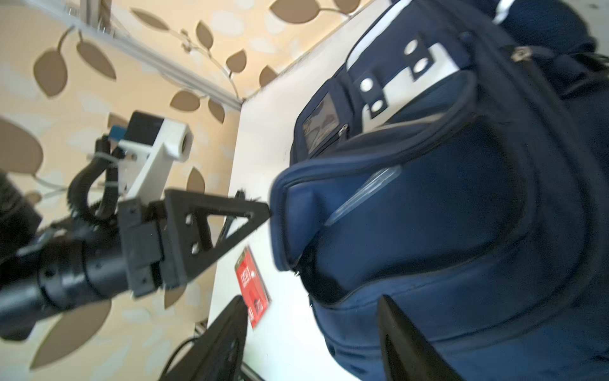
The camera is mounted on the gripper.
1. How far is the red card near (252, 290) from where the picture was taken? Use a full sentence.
The photo places the red card near (252, 290) at a depth of 49.8 cm.
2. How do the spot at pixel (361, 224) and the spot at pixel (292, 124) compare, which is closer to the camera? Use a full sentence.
Of the two, the spot at pixel (361, 224) and the spot at pixel (292, 124), the one nearest the camera is the spot at pixel (361, 224).
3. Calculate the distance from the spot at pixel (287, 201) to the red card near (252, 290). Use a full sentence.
Measured in 3D, the distance from the spot at pixel (287, 201) to the red card near (252, 290) is 38.4 cm.
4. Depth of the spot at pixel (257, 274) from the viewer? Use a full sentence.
The spot at pixel (257, 274) lies at roughly 49.8 cm from the camera.
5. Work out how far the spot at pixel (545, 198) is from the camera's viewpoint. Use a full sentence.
The distance from the camera to the spot at pixel (545, 198) is 14.3 cm.
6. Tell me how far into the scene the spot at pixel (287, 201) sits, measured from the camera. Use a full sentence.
The distance between the lens and the spot at pixel (287, 201) is 20.2 cm.
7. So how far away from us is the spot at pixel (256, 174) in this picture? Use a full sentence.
The camera sees the spot at pixel (256, 174) at a depth of 61.1 cm.
